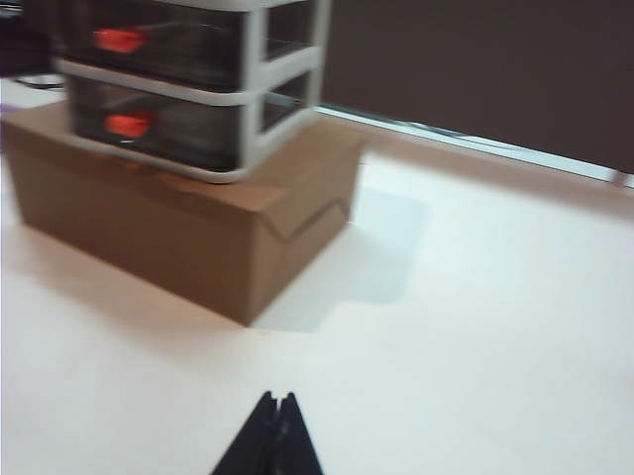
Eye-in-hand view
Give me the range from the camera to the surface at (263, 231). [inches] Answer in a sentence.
The surface at (263, 231) appears at a camera distance of 10.9 in.
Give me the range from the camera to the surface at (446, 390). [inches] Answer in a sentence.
The surface at (446, 390) appears at a camera distance of 11.1 in.
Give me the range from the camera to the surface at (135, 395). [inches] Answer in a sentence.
The surface at (135, 395) appears at a camera distance of 10.0 in.
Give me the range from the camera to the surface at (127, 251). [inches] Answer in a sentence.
The surface at (127, 251) appears at a camera distance of 13.1 in.
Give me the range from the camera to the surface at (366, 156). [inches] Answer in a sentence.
The surface at (366, 156) appears at a camera distance of 23.4 in.
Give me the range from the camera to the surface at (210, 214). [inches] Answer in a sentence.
The surface at (210, 214) appears at a camera distance of 10.9 in.
